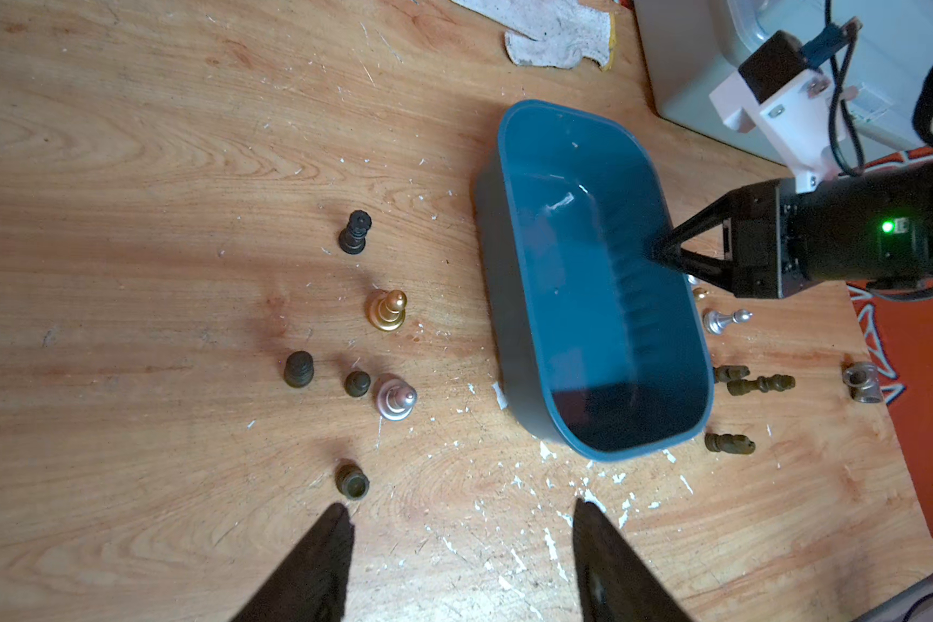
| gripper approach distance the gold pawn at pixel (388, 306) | 0.154m |
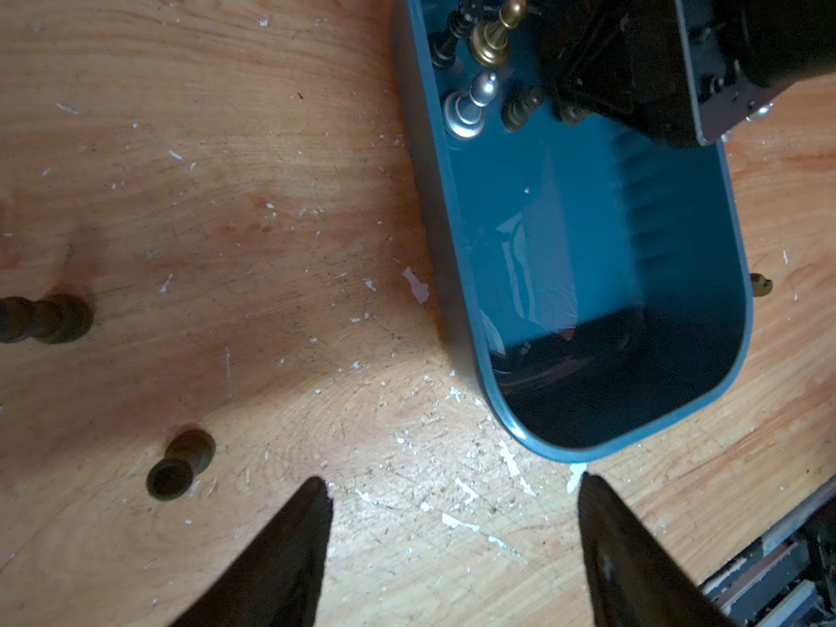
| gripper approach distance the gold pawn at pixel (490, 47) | 0.185m |
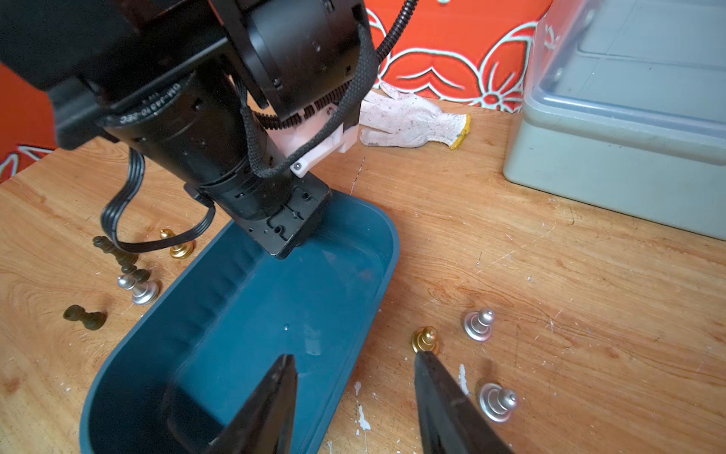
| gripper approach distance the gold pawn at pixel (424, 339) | 0.085m |
